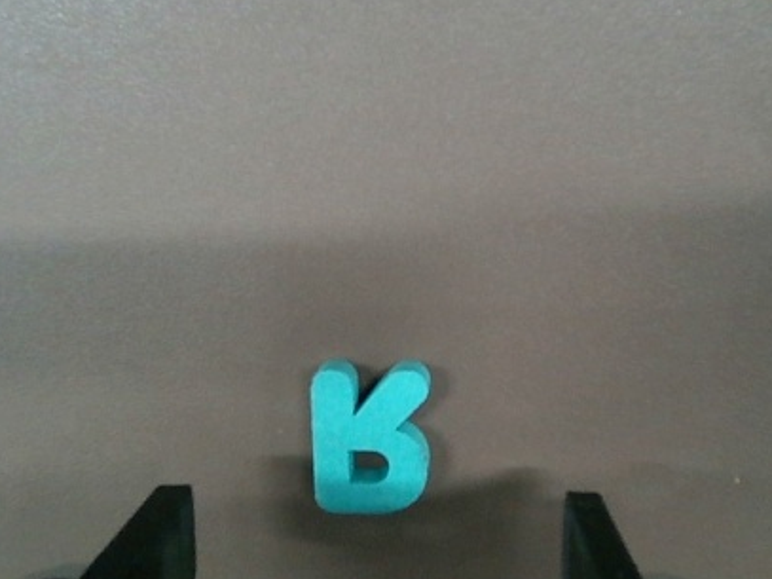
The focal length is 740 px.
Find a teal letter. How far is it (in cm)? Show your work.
Position in the image: (349, 429)
Edges: (313, 437), (423, 437)
Apparent size = 423 - 313 = 110 px
Real size ~ 2.4 cm
Distance = focal length * real size / apparent size = 740 * 2.4 / 110 = 16.1 cm
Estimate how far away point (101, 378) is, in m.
0.168
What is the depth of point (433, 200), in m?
0.157
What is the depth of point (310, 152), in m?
0.156
